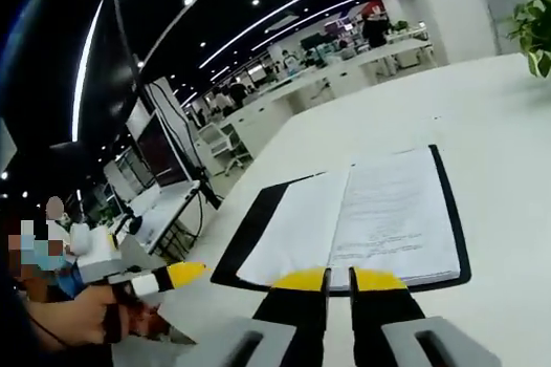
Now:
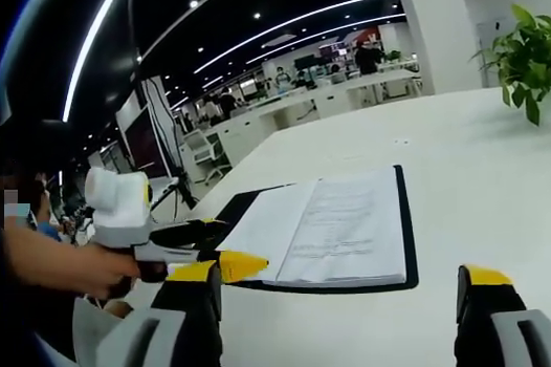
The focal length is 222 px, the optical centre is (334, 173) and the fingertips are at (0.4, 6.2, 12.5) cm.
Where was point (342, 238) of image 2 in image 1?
[387, 233]
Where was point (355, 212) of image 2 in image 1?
[397, 202]
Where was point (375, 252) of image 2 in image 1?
[425, 246]
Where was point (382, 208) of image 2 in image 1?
[426, 195]
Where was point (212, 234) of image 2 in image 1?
[243, 236]
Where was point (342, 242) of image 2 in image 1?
[388, 238]
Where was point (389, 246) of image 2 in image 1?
[439, 239]
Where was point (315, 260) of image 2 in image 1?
[362, 260]
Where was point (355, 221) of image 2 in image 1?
[399, 213]
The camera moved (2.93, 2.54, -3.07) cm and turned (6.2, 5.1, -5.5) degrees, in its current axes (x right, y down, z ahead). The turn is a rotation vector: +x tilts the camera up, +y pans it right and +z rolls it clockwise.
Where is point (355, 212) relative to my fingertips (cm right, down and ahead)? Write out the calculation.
Match in image 1: (397, 202)
Lens distortion: too large to triangulate
Estimated depth ≈ 38.3 cm
Right of the camera = (x - centre x) * depth / focal length = (355 - 334) * 38.3 / 222 = 3.6 cm
Down from the camera = (y - centre y) * depth / focal length = (212 - 173) * 38.3 / 222 = 6.7 cm
From the fingertips = (right, down, depth) - fingertips = (3.6, 6.7, 38.3) - (0.4, 6.2, 12.5) = (3.2, 0.5, 25.8) cm
Between the fingers? no
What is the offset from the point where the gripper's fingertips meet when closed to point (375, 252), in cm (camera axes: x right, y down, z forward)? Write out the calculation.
Match in image 1: (425, 246)
Lens distortion: too large to triangulate
Estimated depth ≈ 28.7 cm
Right of the camera ≈ 5.6 cm
Down from the camera ≈ 10.7 cm
From the fingertips = (right, down, depth) - fingertips = (5.6, 10.7, 28.7) - (0.4, 6.2, 12.5) = (5.2, 4.5, 16.2) cm
Between the fingers? no
